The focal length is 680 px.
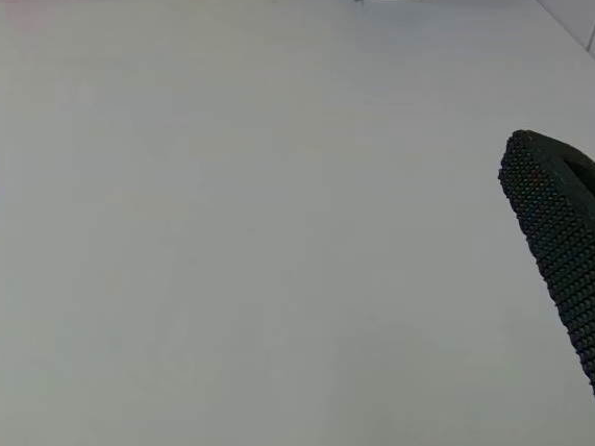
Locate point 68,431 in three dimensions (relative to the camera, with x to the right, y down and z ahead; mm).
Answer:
(-81, 74, 234)

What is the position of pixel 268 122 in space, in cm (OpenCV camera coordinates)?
(-1.8, -5.8, 39.0)

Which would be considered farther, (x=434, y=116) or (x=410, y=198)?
(x=434, y=116)

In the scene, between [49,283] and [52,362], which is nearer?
[52,362]

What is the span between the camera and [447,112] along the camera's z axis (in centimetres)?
40.8

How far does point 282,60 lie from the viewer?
0.447m

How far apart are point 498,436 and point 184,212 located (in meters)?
0.165

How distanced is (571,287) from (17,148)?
320 mm

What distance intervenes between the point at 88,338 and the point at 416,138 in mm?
212

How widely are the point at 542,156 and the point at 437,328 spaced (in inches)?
6.82

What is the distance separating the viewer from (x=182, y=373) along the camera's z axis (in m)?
0.257

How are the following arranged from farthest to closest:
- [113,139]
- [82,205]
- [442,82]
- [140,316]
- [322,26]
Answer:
1. [322,26]
2. [442,82]
3. [113,139]
4. [82,205]
5. [140,316]

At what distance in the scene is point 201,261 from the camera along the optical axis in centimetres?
30.3

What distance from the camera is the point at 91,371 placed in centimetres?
25.4

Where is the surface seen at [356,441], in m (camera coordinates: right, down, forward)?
(0.019, 0.075, 0.242)

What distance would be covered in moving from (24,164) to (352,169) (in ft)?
0.574

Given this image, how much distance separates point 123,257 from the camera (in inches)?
11.82

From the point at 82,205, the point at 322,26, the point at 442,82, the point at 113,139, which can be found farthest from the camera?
the point at 322,26

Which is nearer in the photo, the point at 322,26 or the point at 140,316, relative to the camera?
the point at 140,316

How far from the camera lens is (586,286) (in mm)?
105

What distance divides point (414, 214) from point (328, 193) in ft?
0.138

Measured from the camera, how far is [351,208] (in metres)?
0.336

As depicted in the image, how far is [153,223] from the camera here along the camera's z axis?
0.319 m
